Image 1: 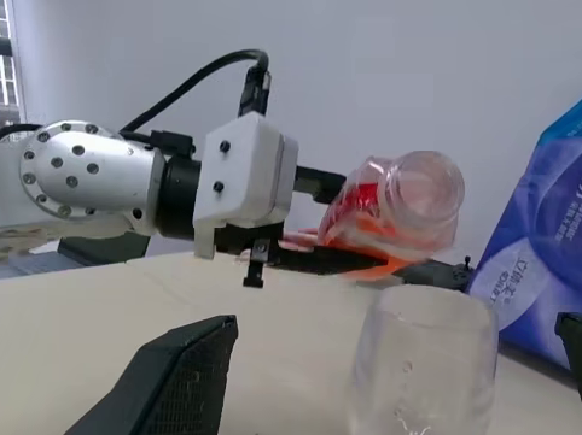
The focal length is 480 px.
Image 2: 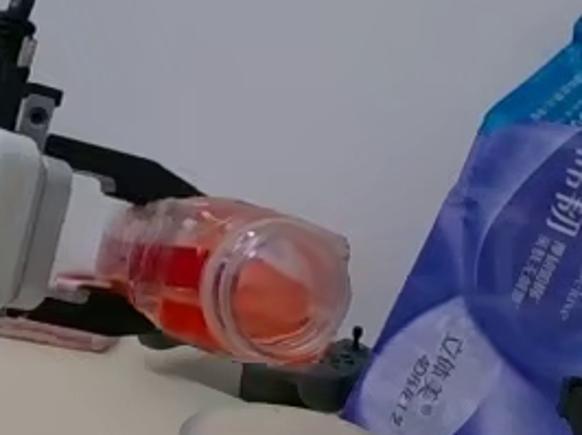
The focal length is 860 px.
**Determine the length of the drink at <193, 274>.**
The actual length of the drink at <193, 274> is close to 3.4 inches.

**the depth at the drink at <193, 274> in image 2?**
The drink at <193, 274> in image 2 is at a depth of 10.1 inches.

